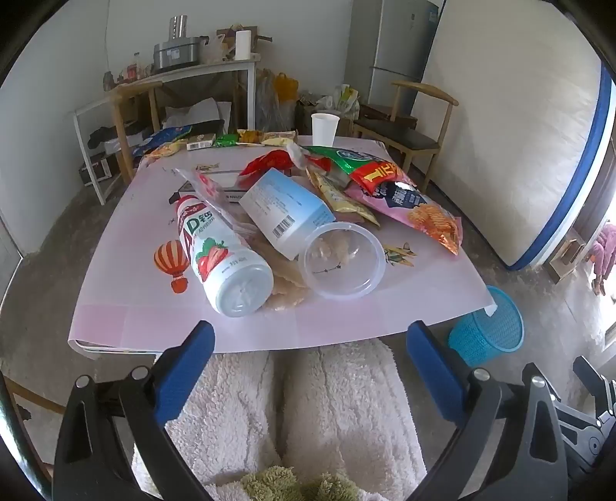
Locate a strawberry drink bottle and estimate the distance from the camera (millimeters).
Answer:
(216, 251), 197 millimeters

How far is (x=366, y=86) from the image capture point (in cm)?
156.5

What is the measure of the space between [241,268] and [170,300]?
118 millimetres

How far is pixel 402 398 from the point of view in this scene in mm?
235

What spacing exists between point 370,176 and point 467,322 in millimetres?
585

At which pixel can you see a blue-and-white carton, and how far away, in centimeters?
[283, 210], 26.0 centimeters

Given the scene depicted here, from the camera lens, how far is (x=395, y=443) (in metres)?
0.187

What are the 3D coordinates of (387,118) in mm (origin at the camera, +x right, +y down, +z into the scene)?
(500, -886, 1244)

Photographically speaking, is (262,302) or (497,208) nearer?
(262,302)

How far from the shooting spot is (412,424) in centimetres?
21.0

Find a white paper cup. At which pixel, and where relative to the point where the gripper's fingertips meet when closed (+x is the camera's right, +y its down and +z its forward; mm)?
(324, 129), offset (42, -353, 389)

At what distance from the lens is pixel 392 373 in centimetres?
26.0

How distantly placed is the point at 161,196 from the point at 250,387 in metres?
0.364

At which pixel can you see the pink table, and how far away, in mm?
(127, 308), 213 mm

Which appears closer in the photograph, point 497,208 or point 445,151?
point 497,208

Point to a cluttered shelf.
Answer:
(173, 73)

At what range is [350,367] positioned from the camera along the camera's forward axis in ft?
0.850

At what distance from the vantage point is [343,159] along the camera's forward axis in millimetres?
315

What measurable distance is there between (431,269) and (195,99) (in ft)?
7.113

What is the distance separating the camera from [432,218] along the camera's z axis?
32.8 centimetres

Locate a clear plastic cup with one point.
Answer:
[341, 260]

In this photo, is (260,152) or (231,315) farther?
(260,152)

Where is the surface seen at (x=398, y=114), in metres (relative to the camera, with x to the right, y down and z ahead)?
(0.605, -0.968, 1.287)
